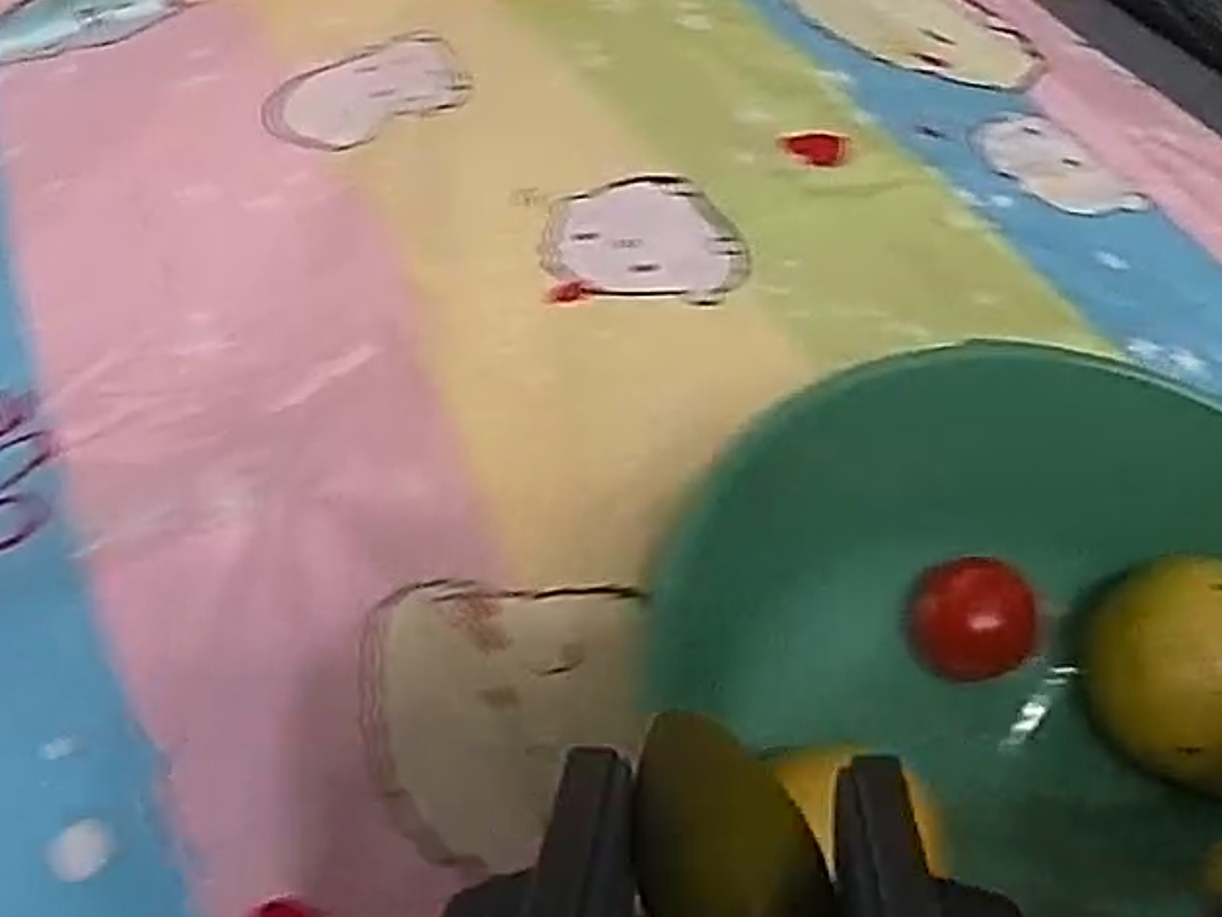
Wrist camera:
Of the two objects, the yellow pear and the cherry tomato near (971,614), the one with the shorter real length is the cherry tomato.
In terms of distance from the viewer, the cherry tomato near (971,614) is, compared with the dark green fruit near (732,906), farther.
With the yellow pear as the reference, the cherry tomato near (971,614) lies to the left in the picture.
